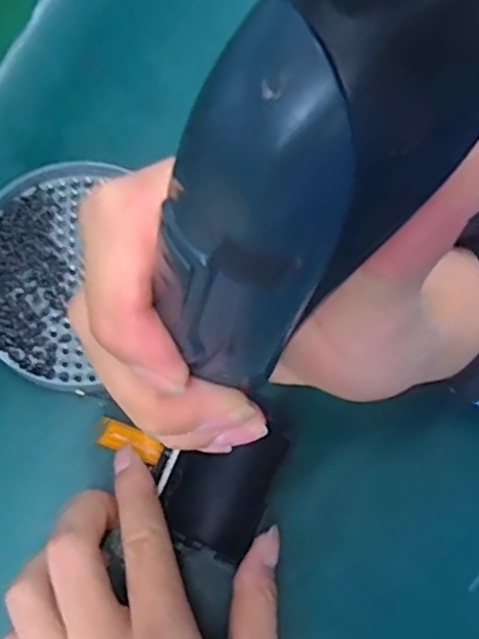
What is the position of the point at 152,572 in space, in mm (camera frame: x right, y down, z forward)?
(-33, 97, 242)

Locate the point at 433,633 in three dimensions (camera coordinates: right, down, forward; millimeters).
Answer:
(89, 147, 309)

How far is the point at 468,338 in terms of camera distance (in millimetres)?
224

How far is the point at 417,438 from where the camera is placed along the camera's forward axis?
0.328 m

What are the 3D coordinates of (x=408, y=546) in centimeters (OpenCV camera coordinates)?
(8.0, 11.0, 32.1)

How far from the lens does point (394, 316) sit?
0.514 feet

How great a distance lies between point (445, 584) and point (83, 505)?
176 millimetres

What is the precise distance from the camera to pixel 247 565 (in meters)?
0.278

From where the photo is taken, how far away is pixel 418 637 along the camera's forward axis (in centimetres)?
30.8

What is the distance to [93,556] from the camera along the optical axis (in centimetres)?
24.4

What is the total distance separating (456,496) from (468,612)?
0.174 ft

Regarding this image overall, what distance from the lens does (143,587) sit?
0.784 feet

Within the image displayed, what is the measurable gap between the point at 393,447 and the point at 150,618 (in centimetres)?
15.2

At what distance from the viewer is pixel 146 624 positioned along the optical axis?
9.05 inches

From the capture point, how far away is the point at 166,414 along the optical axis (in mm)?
162
